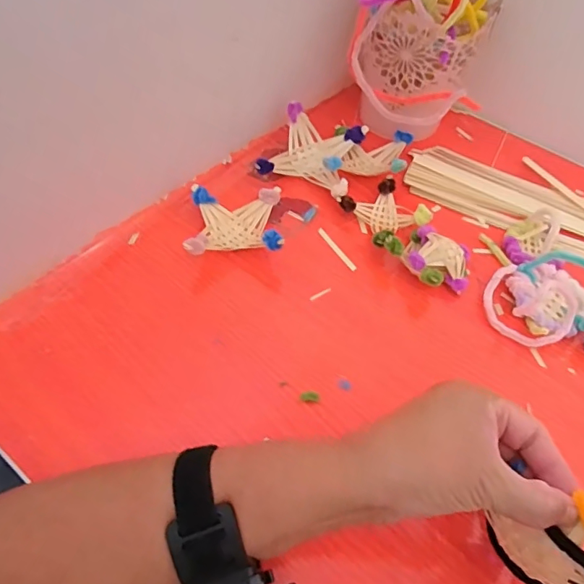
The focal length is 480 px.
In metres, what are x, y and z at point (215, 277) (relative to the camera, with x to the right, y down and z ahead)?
(-0.072, -0.013, 0.451)

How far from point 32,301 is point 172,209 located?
0.506 ft

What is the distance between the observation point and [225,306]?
429 millimetres

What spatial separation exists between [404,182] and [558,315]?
0.196 meters

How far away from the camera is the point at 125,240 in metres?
0.455

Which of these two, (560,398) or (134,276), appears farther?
(134,276)

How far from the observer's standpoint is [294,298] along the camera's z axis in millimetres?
432

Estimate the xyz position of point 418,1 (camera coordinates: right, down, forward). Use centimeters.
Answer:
(11.3, -26.0, 43.7)

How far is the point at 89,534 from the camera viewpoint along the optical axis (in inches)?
9.19

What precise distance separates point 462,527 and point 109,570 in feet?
0.754

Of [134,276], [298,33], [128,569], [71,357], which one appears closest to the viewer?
[128,569]

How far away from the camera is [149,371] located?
0.381 meters

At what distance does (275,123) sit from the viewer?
0.539 meters

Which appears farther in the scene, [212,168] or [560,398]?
[212,168]

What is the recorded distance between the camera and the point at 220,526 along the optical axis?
0.245 m

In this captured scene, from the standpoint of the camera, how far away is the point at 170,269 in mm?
452

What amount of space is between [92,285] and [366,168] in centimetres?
30.5

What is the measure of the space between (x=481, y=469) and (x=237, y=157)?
0.393m

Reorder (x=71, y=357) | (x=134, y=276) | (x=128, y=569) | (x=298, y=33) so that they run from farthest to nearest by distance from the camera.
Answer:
(x=298, y=33), (x=134, y=276), (x=71, y=357), (x=128, y=569)

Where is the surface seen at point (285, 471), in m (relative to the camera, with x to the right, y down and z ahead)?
(-0.004, 0.093, 0.251)

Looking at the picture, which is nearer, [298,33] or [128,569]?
[128,569]

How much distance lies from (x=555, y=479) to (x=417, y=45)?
38.6 centimetres

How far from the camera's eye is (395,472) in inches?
9.61
